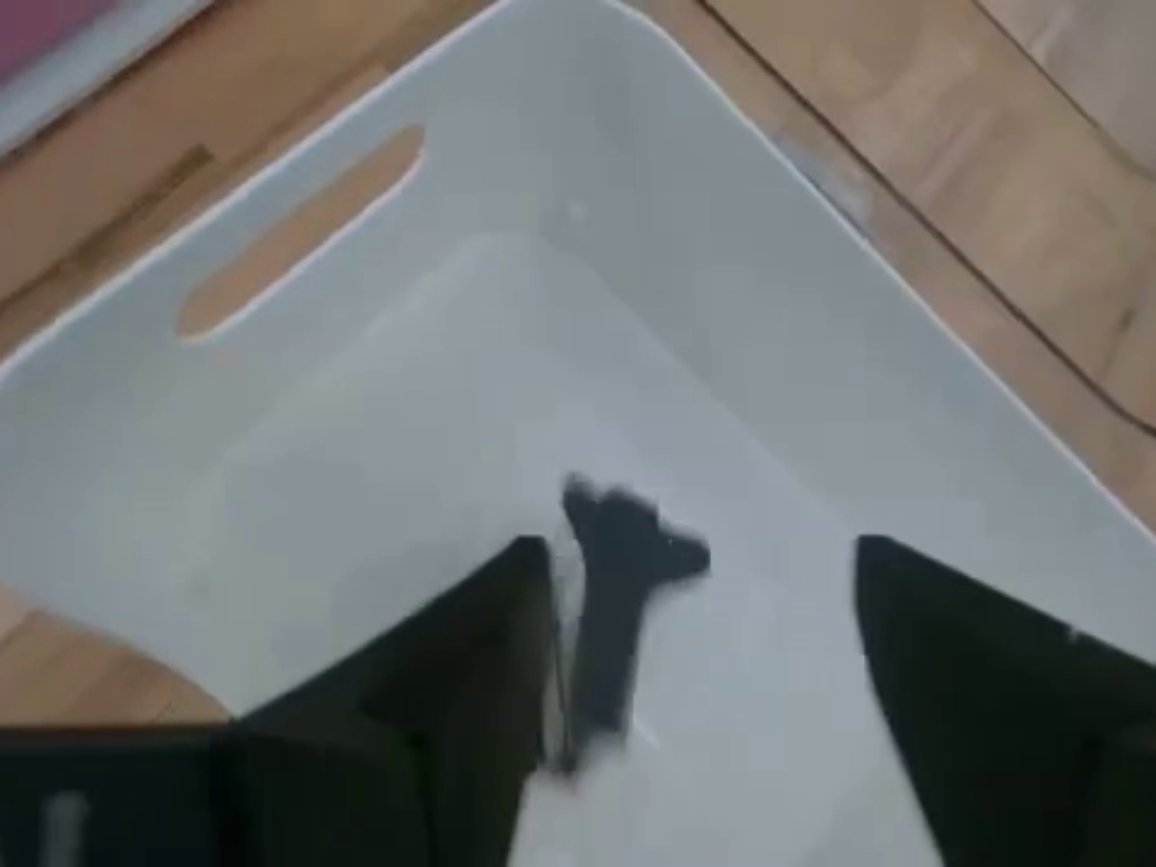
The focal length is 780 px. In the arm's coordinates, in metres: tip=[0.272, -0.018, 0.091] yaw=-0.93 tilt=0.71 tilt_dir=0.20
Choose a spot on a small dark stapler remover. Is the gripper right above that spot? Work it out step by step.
Small dark stapler remover: pixel (620, 591)
Spot straight below the gripper: (547, 615)
Gap right in the image: about 0.017 m
Gap up in the image: about 0.006 m
Image right, in the arm's axes = (cos(yaw), sin(yaw)) = (cos(-0.93), sin(-0.93)) = (0.598, -0.802)
Image up, in the arm's axes = (-sin(yaw), cos(yaw)) = (0.802, 0.598)
Move = gap right * image right + gap up * image up = 0.017 * (0.598, -0.802) + 0.006 * (0.802, 0.598) = (0.015, -0.010) m
Target = tip + move = (0.272, -0.018) + (0.015, -0.010) = (0.287, -0.028) m
Distance to move = sqrt(0.015^2 + (-0.010)^2) = 0.018 m
Lined up (within 0.02 m)? 0.018 < 0.02, so yes
